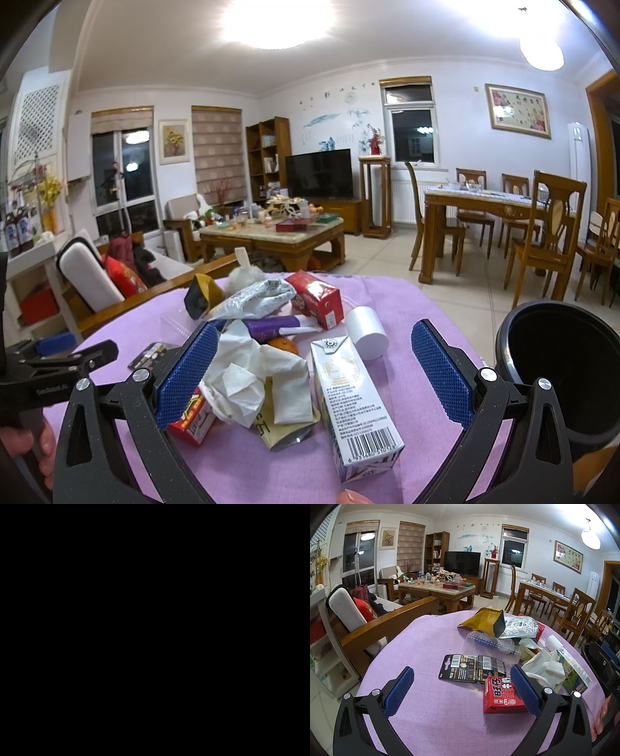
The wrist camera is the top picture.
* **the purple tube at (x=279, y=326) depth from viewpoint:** 24 cm
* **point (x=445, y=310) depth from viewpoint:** 147 cm
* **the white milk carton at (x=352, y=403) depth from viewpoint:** 14 cm
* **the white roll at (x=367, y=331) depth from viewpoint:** 23 cm
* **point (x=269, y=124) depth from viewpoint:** 380 cm
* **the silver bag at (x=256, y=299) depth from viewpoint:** 24 cm
